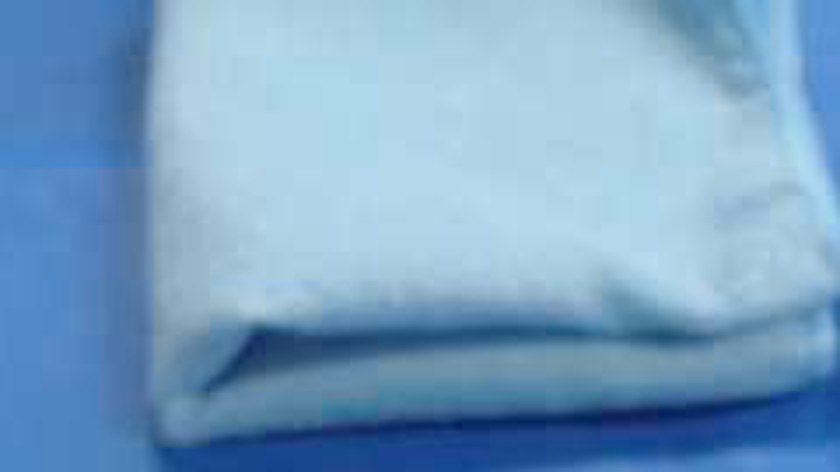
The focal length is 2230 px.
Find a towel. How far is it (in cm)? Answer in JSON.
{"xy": [460, 187], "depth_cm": 45.8}
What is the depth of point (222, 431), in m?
0.44
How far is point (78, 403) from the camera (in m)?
0.46
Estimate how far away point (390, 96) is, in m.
0.48
